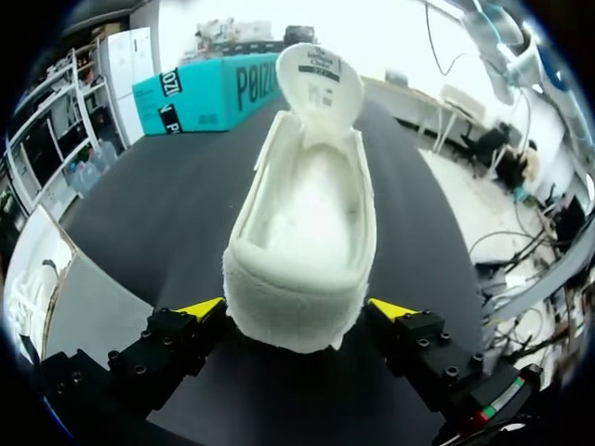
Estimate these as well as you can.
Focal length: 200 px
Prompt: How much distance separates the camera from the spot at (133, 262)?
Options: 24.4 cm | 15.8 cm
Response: 15.8 cm

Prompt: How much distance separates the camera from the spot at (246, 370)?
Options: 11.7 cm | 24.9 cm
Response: 11.7 cm

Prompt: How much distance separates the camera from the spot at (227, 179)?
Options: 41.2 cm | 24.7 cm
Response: 24.7 cm

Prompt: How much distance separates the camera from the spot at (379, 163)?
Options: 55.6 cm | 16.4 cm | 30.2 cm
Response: 30.2 cm

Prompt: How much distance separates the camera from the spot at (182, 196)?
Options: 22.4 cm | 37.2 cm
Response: 22.4 cm

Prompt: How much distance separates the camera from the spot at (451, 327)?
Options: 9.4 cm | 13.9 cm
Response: 13.9 cm

